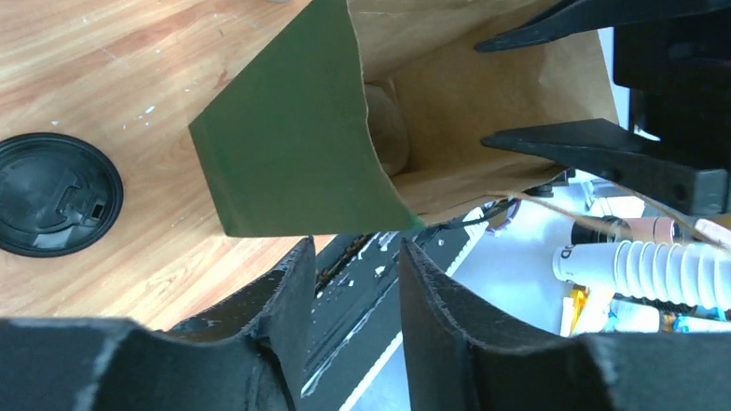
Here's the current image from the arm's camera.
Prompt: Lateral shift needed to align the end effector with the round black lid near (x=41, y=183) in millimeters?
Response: 235 millimetres left

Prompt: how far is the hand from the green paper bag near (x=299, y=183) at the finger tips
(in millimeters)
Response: About 90 millimetres

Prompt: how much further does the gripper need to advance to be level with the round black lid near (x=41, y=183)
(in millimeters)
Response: About 113 millimetres

